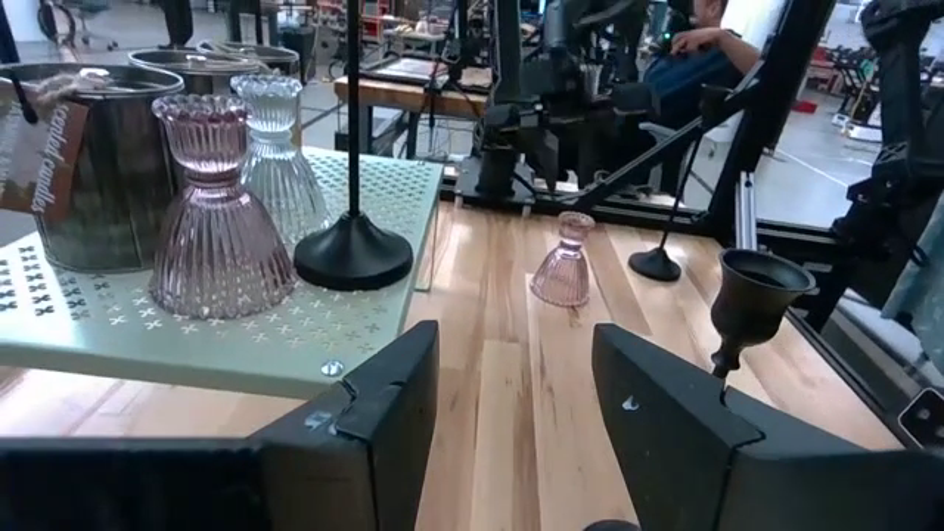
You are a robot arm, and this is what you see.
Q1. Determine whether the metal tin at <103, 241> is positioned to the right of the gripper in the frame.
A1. No.

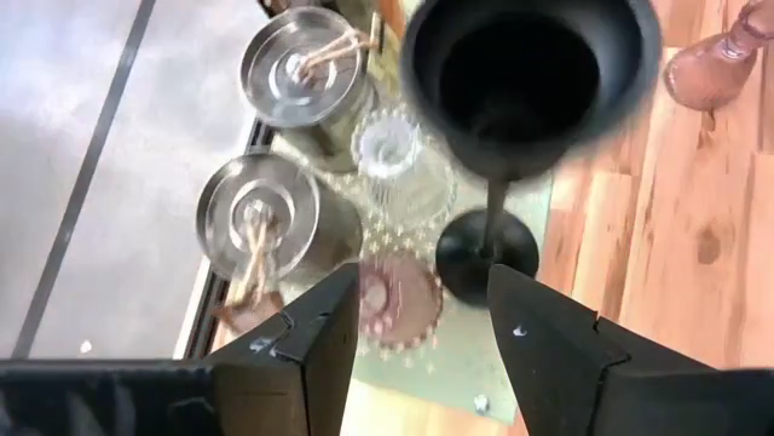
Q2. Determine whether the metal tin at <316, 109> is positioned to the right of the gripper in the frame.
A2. No.

